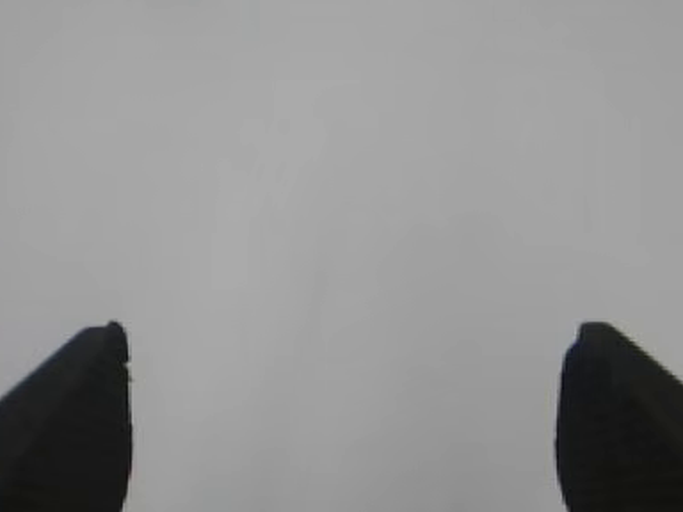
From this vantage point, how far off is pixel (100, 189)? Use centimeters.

40.4 cm

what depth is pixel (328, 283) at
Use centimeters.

38.2 cm

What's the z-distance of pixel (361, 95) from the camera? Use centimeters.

44.4 cm

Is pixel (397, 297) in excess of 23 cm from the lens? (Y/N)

Y

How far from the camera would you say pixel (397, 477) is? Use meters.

0.338 m

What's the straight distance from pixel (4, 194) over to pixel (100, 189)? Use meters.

0.042 m

